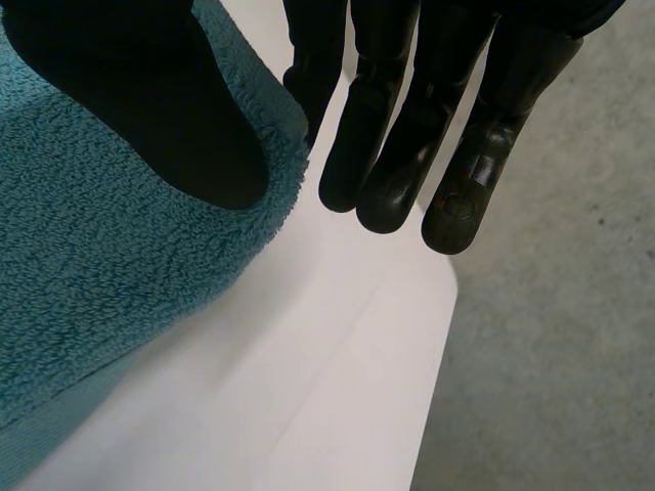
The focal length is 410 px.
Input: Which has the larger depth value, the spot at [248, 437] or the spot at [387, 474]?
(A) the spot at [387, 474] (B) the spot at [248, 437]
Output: A
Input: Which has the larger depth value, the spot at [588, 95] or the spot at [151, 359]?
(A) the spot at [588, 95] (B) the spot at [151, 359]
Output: A
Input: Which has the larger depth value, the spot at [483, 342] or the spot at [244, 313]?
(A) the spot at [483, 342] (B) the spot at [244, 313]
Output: A
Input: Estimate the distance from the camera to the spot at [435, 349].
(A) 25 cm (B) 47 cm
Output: B
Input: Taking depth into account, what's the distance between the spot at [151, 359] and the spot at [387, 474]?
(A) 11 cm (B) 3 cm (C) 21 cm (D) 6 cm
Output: C
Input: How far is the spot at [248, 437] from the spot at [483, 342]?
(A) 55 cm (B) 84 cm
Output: A
